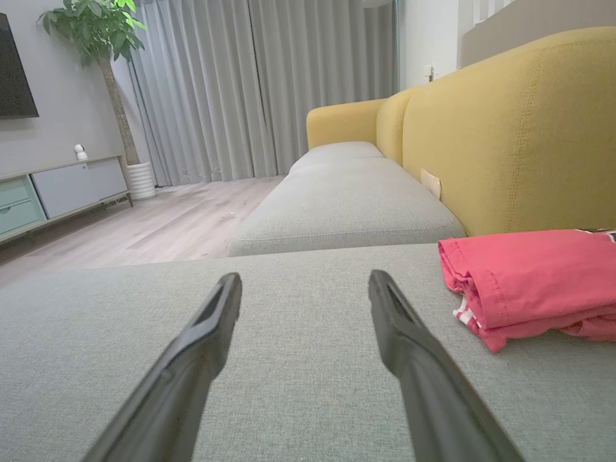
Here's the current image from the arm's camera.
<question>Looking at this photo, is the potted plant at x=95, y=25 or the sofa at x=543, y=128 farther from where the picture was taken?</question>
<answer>The potted plant.</answer>
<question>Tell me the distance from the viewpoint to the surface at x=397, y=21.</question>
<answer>11.0 ft from the camera.</answer>
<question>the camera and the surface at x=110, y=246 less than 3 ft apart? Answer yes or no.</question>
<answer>No.</answer>
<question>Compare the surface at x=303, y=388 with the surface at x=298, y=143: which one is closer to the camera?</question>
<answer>The surface at x=303, y=388, by the look of it.</answer>
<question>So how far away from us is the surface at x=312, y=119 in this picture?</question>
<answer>I'd estimate 9.8 ft.</answer>
